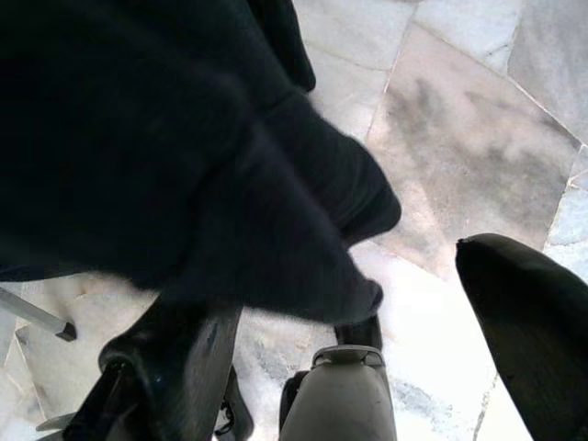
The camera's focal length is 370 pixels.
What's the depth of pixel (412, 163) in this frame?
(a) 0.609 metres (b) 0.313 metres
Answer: a
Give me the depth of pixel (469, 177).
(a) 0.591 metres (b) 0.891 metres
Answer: a
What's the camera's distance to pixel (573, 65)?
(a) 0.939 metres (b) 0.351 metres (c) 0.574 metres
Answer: c
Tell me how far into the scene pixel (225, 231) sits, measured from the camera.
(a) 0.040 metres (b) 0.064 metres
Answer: b
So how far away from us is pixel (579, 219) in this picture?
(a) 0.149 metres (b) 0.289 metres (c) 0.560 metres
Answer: c
